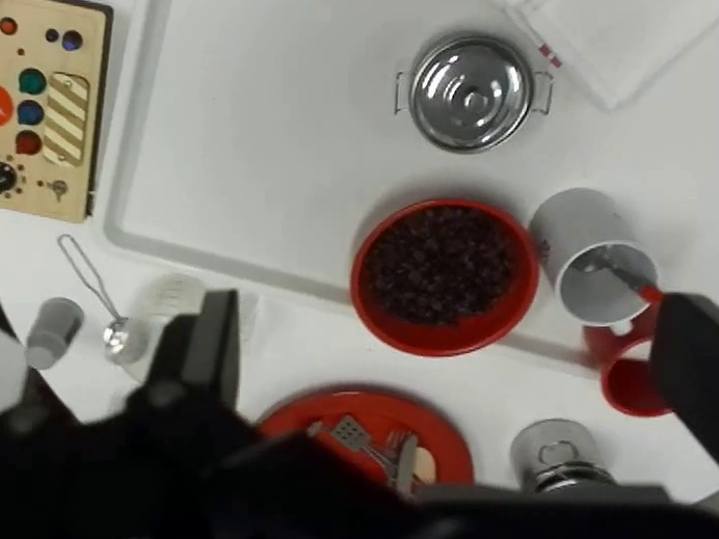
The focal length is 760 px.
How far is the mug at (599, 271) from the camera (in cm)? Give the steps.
True span ≈ 12.5 cm
Endpoints: (551, 195), (630, 319)
Span in pixels = √((630 − 551)² + (319 − 195)²) = 147 px
Depth = focal length × true span / span in pixels = 760 × 12.5 / 147 = 64.6 cm
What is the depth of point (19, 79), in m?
0.656
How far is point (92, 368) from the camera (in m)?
0.806
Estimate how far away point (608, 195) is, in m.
0.683
